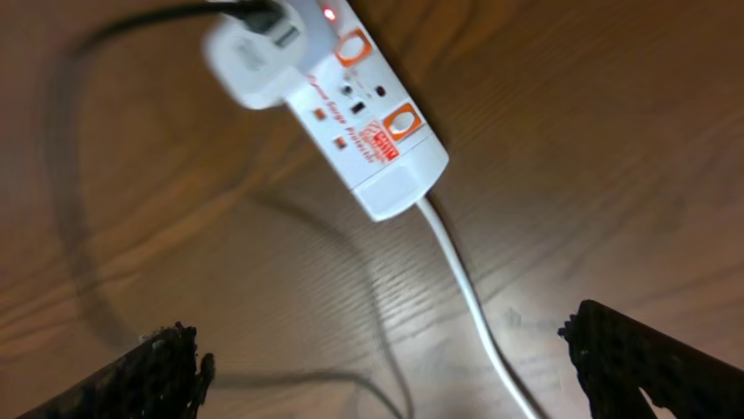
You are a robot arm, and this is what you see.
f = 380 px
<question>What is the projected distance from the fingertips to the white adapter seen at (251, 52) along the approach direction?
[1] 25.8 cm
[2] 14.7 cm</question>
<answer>2</answer>
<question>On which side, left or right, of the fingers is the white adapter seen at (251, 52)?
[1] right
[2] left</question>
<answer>2</answer>
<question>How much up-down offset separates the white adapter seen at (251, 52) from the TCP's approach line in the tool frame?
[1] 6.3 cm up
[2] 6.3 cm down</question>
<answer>1</answer>
